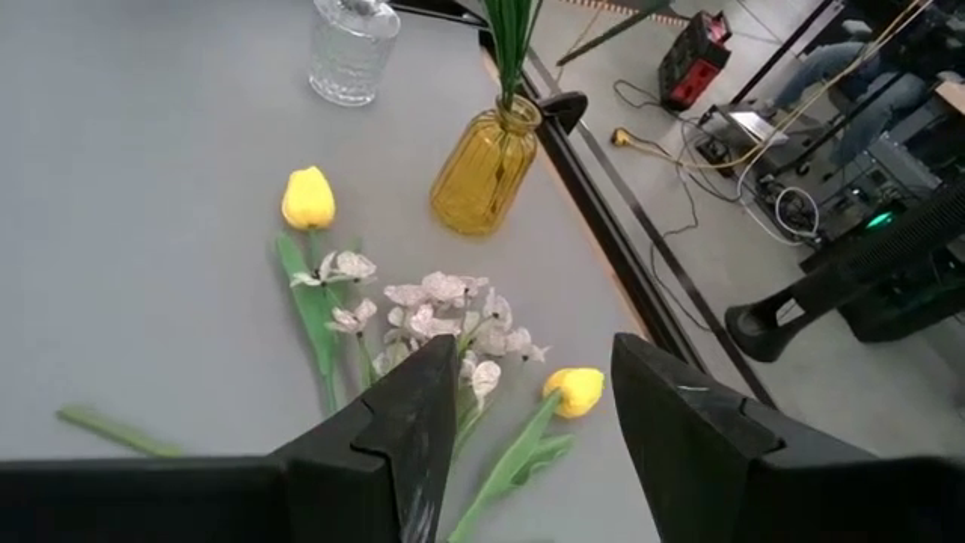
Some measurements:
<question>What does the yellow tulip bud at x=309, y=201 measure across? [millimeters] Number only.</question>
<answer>33</answer>
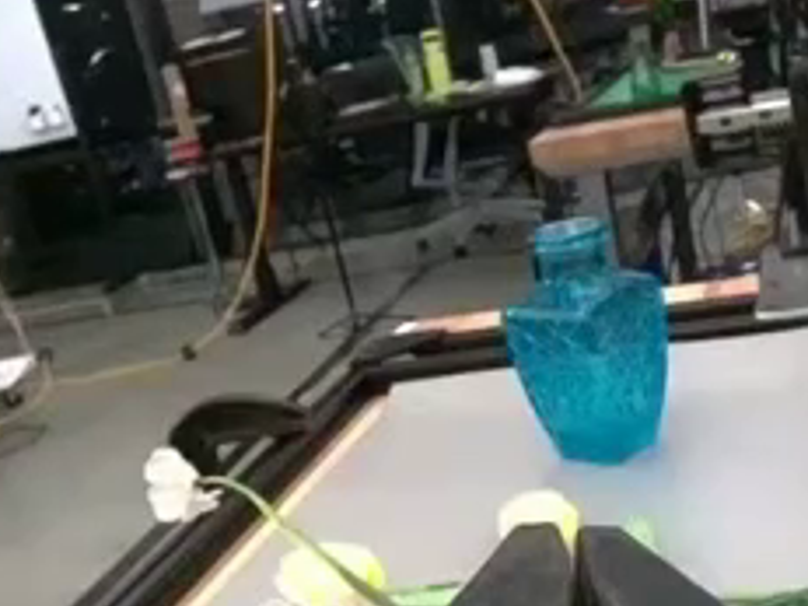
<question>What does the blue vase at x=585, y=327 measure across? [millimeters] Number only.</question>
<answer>85</answer>
